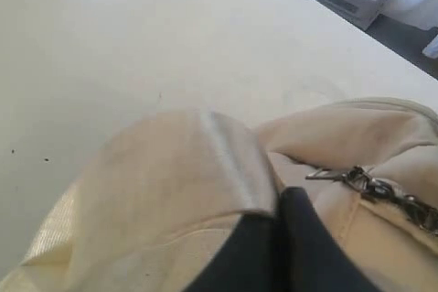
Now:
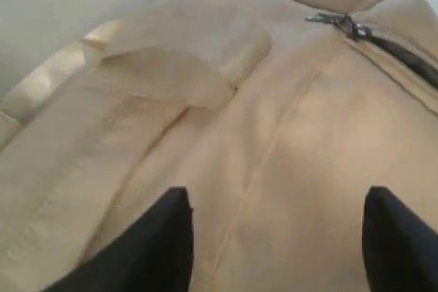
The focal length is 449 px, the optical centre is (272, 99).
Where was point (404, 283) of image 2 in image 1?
on the gripper
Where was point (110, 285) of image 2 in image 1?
on the gripper
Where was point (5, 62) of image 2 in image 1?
out of view
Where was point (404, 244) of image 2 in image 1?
on the gripper
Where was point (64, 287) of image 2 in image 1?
on the gripper
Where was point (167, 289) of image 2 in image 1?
on the gripper
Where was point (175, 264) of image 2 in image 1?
on the gripper
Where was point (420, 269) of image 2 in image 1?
on the gripper
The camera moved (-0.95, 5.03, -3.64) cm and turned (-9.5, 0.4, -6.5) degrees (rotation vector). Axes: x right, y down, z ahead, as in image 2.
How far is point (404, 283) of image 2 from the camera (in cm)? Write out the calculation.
In image 1: it moves with the camera, so can't triangulate
Estimated depth ≈ 8.8 cm
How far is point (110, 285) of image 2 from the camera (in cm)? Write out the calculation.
In image 1: it moves with the camera, so can't triangulate
Estimated depth ≈ 7.4 cm
